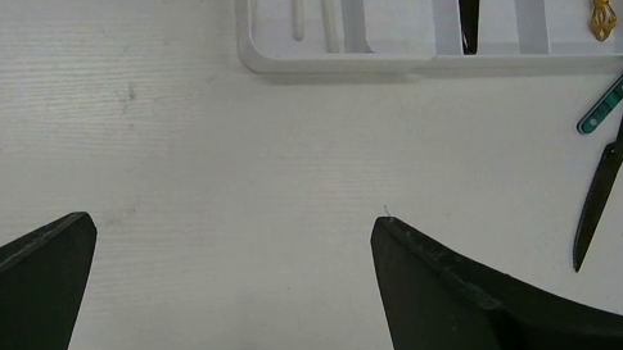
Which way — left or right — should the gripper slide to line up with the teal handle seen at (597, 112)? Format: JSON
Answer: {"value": "right"}
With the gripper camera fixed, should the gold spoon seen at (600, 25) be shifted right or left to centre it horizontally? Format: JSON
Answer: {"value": "left"}
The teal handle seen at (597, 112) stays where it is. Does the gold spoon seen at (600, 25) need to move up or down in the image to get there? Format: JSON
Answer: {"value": "down"}
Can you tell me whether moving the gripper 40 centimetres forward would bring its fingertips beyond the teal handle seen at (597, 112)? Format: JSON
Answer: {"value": true}
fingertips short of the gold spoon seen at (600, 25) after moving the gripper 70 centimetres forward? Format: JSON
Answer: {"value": false}
